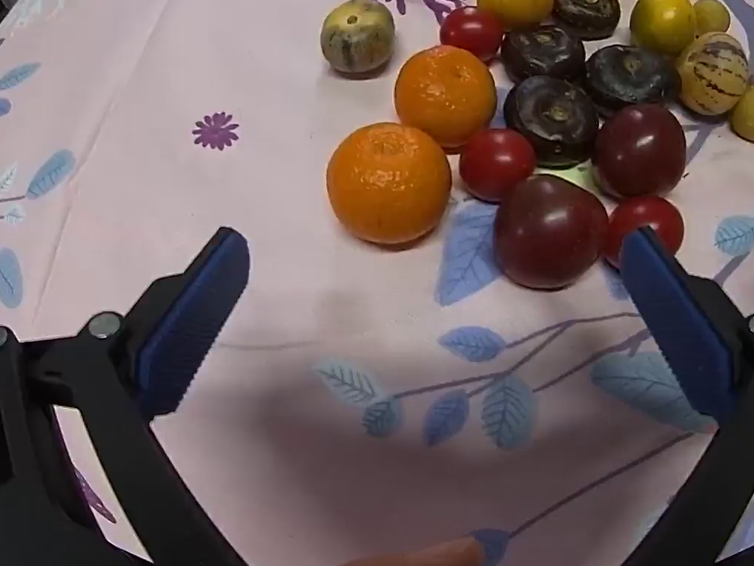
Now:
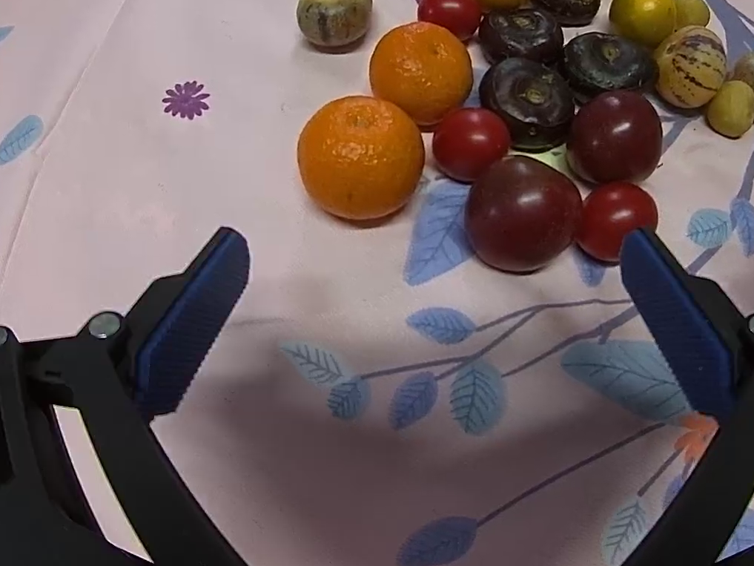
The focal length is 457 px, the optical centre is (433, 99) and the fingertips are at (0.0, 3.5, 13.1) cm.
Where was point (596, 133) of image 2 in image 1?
[620, 148]
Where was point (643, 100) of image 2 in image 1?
[666, 111]
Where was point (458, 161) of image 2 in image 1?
[485, 182]
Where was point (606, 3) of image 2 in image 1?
[626, 14]
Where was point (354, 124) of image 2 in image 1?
[380, 152]
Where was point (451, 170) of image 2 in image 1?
[478, 191]
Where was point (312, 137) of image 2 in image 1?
[340, 166]
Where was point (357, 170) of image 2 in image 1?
[385, 197]
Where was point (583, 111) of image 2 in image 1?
[606, 126]
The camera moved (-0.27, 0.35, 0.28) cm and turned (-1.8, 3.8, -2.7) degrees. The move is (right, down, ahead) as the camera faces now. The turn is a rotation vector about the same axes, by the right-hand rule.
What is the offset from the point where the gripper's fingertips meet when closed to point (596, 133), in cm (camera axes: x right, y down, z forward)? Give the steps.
Same point in image 1: (620, 148)
Lens distortion: too large to triangulate
Depth by eye: about 16.6 cm
Right of the camera: about 6.2 cm
Down from the camera: about 1.3 cm
Offset = (right, down, depth) - fingertips = (6.2, 1.3, 16.6) - (0.0, 3.5, 13.1) = (6.2, -2.2, 3.5) cm
Between the fingers? no
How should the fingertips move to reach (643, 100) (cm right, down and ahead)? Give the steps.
Same point in image 1: (666, 111)
Lens distortion: too large to triangulate
Depth by eye: about 17.1 cm
Right of the camera: about 8.5 cm
Down from the camera: about 0.0 cm
Offset = (right, down, depth) - fingertips = (8.5, 0.0, 17.1) - (0.0, 3.5, 13.1) = (8.5, -3.5, 4.0) cm
Between the fingers? no
